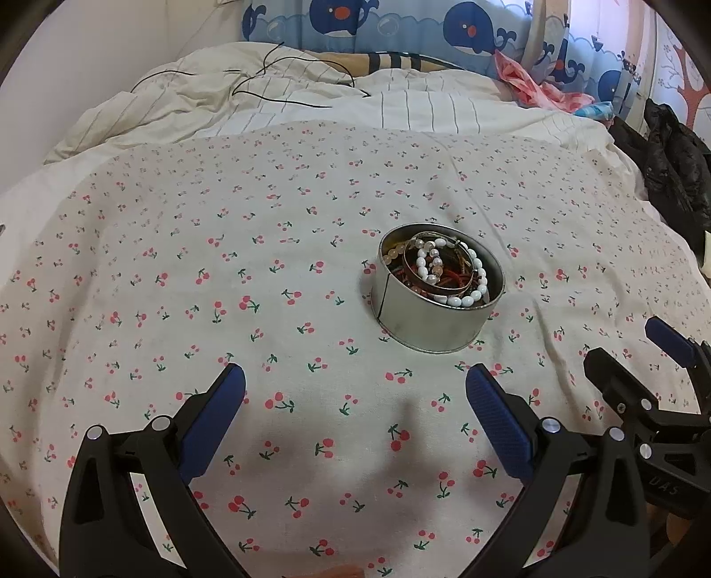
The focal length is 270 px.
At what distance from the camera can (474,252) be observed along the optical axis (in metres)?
0.21

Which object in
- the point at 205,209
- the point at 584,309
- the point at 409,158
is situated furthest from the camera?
the point at 409,158

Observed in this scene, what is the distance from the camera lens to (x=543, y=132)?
19.05 inches

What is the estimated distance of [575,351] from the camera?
0.561 ft

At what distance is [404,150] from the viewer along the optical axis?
1.258 feet

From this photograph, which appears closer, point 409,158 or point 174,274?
point 174,274

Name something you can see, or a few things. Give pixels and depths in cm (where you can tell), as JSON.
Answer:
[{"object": "striped duvet", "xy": [311, 102], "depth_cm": 52.6}, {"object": "cherry-print cloth", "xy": [222, 289], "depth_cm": 21.7}, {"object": "black cable", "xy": [282, 100]}, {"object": "white bead bracelet", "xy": [462, 285]}, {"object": "pale pearl strand", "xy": [429, 260]}, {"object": "round metal tin", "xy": [438, 303]}]

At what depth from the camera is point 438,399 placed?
16.2cm

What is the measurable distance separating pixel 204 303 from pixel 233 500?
159 millimetres

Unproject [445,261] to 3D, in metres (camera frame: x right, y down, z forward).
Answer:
(0.076, -0.024, 0.218)

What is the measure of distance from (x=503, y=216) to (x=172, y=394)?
15.14 inches

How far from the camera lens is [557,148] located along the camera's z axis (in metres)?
0.45

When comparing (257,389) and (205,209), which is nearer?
(257,389)

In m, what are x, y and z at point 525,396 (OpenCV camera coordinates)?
(0.127, 0.079, 0.163)

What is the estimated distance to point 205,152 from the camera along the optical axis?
40.2cm

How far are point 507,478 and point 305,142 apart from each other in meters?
0.49

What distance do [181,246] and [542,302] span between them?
1.145ft

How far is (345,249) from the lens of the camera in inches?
9.94
